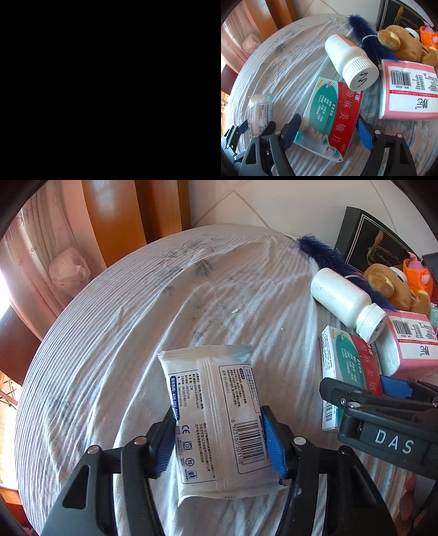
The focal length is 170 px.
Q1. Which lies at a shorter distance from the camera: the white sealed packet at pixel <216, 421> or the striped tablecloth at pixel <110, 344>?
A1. white sealed packet

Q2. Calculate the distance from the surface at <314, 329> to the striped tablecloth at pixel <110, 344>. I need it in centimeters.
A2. 21.8

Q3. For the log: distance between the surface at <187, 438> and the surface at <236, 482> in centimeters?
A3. 3.9

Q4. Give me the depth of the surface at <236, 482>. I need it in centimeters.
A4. 7.9

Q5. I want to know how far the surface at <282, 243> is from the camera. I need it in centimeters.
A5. 29.9

